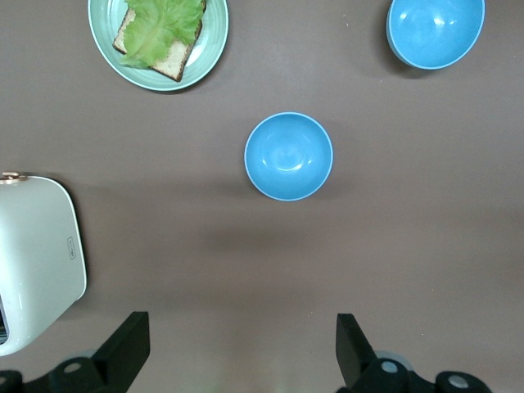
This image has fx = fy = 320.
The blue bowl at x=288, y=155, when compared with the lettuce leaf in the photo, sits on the right.
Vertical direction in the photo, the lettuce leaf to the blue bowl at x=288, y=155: down.
